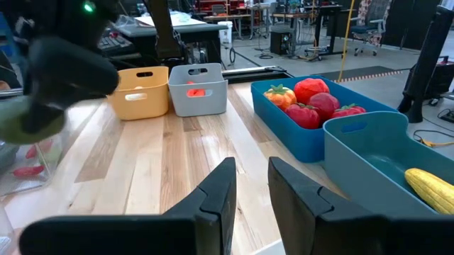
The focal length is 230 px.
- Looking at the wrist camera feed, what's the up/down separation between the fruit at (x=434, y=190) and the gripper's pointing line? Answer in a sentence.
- Looking through the wrist camera, the vertical separation between the gripper's forward line and the fruit at (x=434, y=190) is 0.107 m down.
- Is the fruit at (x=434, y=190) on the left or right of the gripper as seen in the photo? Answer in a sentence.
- For alignment with the fruit at (x=434, y=190), the direction of travel is right.
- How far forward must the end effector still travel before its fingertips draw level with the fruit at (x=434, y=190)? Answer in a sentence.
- The gripper's remaining advance to be level with the fruit at (x=434, y=190) is 0.134 m.
